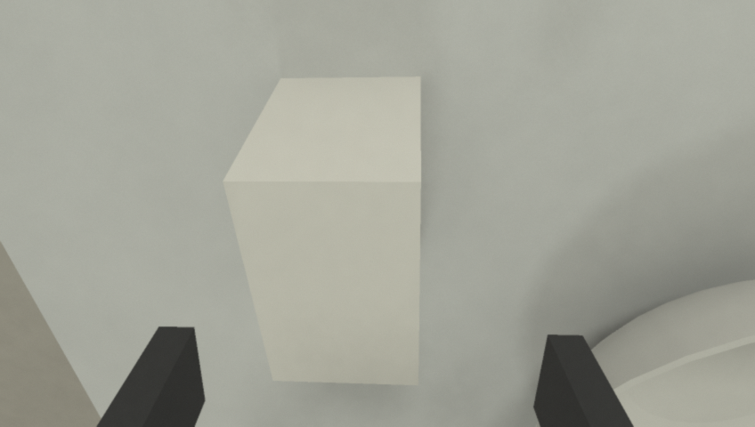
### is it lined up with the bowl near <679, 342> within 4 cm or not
Nope

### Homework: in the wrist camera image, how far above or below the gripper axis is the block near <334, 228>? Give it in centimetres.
2.6 cm up

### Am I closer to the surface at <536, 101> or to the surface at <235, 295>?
The surface at <536, 101>

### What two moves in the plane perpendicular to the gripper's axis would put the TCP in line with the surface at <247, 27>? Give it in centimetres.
3.8 cm to the left, 6.6 cm up

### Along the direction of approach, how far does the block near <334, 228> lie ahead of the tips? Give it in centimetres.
About 1.8 cm

